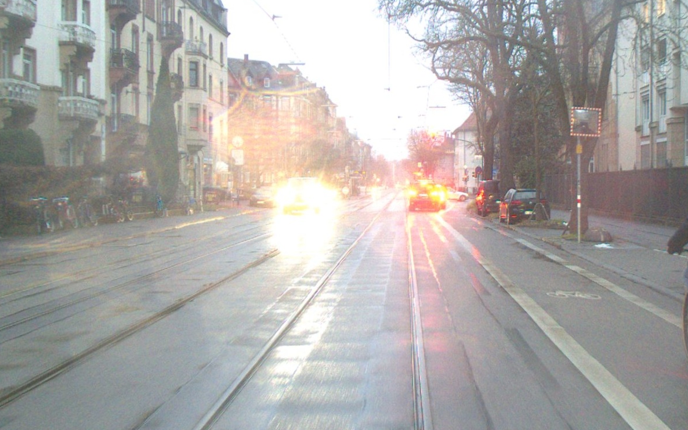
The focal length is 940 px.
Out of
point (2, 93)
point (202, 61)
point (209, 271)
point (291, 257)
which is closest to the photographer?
point (209, 271)

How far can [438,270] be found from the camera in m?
16.8

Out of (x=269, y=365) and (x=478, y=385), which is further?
(x=269, y=365)

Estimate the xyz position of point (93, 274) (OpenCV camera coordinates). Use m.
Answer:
(-4.40, 1.00, 16.99)

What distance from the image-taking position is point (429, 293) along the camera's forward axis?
13113mm

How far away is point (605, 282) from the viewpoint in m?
15.2

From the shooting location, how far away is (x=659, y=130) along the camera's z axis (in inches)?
2133

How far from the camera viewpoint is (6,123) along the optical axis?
3884 centimetres

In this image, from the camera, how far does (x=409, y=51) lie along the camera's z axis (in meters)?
46.3

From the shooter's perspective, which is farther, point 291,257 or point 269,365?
point 291,257

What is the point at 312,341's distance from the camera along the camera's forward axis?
9395 mm

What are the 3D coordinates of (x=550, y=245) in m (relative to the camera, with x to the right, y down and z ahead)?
(5.36, 0.76, 24.06)

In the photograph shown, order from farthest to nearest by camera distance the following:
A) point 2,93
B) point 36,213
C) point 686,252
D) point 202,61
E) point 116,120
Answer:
point 202,61
point 116,120
point 2,93
point 36,213
point 686,252

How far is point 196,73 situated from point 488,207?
119 feet

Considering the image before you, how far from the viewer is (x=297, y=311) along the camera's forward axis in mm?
11625

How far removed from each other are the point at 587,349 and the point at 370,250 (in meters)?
12.8

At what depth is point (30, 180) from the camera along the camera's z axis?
28.7 metres

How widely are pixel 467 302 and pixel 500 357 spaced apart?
3.92m

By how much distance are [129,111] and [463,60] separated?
2178 centimetres

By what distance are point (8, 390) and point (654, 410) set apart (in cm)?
480

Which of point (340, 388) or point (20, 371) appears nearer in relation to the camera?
point (340, 388)

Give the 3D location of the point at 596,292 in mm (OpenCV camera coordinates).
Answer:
(3762, 1104, 13724)

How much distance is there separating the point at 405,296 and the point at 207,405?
20.3 feet
